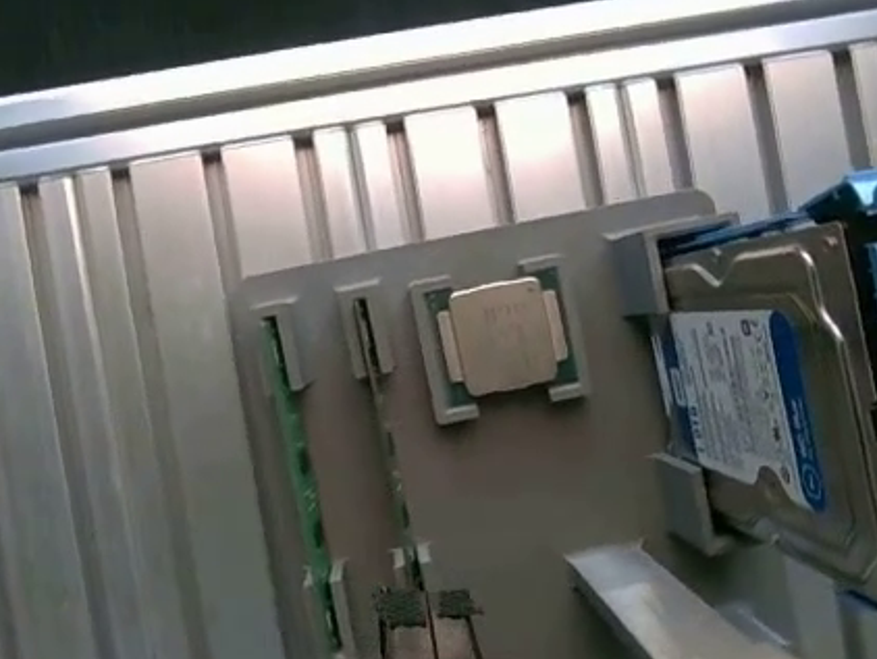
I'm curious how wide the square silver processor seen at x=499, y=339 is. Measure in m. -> 0.048 metres or so.
